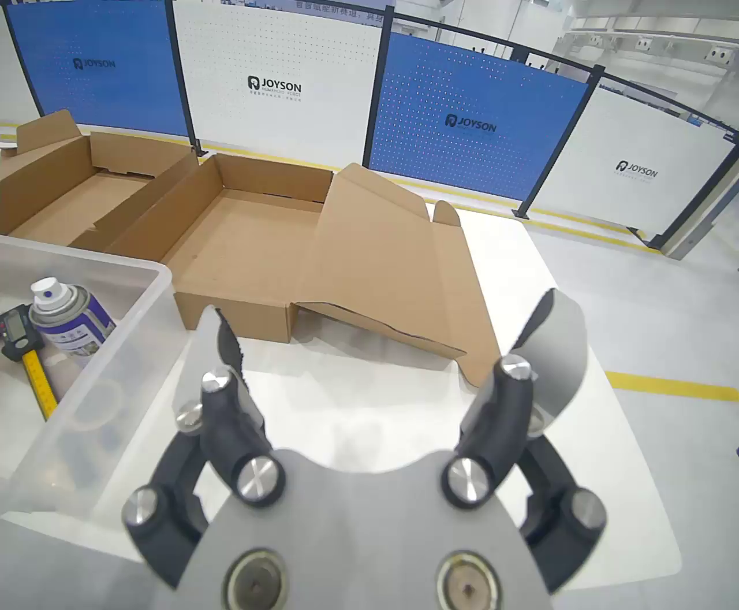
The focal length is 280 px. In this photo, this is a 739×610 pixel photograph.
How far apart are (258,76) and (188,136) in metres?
0.87

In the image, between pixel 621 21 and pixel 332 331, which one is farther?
pixel 621 21

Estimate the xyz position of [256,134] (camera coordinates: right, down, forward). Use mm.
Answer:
(-961, -1358, 2304)

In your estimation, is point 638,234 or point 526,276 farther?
point 638,234

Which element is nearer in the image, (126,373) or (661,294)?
(126,373)

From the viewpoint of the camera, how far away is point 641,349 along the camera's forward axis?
153.2cm

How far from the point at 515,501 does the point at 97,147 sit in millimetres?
812

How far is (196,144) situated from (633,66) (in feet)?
13.22

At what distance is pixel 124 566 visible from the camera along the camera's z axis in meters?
0.17

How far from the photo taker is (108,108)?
2.18 m

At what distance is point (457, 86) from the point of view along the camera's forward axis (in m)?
1.93

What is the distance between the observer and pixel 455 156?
2.30m

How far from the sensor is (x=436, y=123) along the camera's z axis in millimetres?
2124

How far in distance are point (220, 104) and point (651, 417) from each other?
3.45 metres

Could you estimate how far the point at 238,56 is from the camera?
190.4cm

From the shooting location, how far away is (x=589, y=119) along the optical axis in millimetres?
1959

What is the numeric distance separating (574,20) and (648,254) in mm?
2305

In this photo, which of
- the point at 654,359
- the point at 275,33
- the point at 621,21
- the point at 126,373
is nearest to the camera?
the point at 126,373

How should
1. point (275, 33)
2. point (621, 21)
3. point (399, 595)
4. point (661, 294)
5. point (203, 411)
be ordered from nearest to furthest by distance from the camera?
point (399, 595) < point (203, 411) < point (275, 33) < point (661, 294) < point (621, 21)

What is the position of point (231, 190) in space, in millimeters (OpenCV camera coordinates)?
(-258, -194, 513)

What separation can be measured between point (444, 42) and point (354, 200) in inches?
87.55

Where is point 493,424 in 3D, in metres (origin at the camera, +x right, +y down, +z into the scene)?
(0.029, 0.030, 0.063)

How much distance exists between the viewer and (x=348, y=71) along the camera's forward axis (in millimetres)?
1933
